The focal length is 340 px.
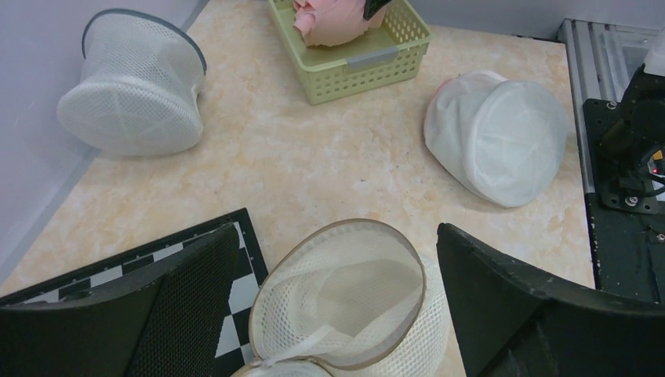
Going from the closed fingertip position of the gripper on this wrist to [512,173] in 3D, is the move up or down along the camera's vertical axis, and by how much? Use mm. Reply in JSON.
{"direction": "up", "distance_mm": 38}

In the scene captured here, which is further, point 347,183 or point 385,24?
point 385,24

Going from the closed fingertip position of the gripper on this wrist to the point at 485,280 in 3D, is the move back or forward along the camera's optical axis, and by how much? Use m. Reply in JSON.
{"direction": "back", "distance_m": 0.050}

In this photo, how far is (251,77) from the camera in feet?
1.93

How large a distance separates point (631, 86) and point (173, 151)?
1.960 ft

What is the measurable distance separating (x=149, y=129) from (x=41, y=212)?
0.20 metres

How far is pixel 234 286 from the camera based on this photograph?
38.9 centimetres

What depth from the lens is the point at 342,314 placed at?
0.39 m

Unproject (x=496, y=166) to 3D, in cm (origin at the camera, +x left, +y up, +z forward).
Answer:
(-19.8, 2.8, 42.2)

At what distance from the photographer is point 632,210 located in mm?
442

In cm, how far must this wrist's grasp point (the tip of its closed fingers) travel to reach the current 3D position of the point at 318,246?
17.6

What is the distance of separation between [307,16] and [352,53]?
0.386ft

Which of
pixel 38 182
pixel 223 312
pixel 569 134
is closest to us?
pixel 223 312

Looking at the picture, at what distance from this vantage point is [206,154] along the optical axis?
0.51 m

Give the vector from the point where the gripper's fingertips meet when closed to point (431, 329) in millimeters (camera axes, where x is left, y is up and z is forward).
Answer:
(-97, -126, 199)

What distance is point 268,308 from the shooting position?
0.32 meters

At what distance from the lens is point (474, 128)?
416 millimetres

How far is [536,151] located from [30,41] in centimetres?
65.0

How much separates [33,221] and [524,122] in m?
0.66

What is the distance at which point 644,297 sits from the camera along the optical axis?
39.4cm

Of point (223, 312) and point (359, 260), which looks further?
point (359, 260)

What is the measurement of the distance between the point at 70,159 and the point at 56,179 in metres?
0.04

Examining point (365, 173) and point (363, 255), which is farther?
point (365, 173)

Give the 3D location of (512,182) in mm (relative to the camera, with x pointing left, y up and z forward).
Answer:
(-222, 8, 430)

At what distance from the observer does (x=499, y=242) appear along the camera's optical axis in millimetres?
433

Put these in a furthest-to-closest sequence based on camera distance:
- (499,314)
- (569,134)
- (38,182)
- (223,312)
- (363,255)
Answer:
(569,134)
(38,182)
(363,255)
(223,312)
(499,314)

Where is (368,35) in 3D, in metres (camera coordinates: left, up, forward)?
(-0.056, 0.282, 0.624)
